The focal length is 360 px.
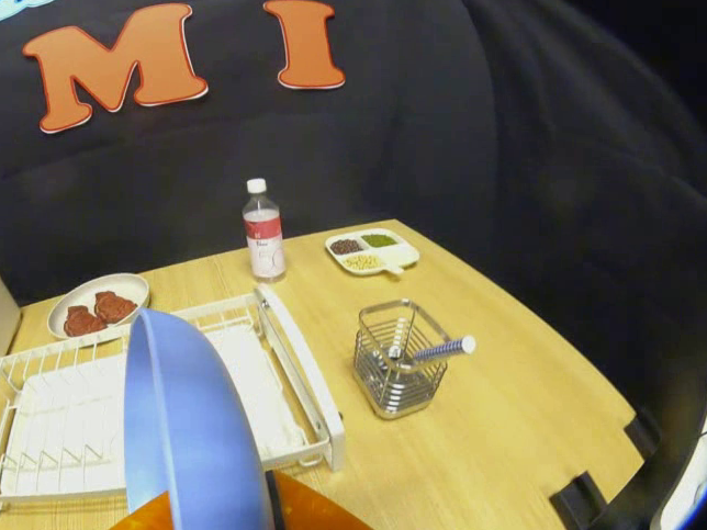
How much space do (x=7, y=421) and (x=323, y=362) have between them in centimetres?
43.5

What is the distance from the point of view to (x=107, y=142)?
1.791 feet

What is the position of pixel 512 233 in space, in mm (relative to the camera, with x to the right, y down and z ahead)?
(481, -127, 997)

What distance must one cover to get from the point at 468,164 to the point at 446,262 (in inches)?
15.79

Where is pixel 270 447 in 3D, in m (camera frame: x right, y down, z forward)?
(-0.072, 0.203, 0.303)

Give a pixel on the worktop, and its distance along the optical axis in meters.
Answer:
(486,446), 0.311 meters

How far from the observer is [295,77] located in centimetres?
66.3

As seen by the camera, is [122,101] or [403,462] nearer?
[403,462]

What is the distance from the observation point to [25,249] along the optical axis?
1.760 feet

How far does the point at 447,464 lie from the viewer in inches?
11.54

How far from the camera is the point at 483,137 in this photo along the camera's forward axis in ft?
2.96

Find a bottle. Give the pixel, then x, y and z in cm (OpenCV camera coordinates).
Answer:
(262, 230), at (-13.5, -6.1, 53.6)

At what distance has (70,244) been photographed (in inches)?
23.15

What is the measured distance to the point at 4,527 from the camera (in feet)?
0.42

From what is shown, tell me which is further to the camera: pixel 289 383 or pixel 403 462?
pixel 289 383

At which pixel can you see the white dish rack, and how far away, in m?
(48, 415), 0.279 m

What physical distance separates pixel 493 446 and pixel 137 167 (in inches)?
30.39

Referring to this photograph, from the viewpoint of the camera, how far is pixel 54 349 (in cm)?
32.8

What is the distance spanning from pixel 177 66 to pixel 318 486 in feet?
2.59

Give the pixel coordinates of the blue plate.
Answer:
(202,469)

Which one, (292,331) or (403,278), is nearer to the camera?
(292,331)

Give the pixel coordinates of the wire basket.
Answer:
[395,371]

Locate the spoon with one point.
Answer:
[440,348]
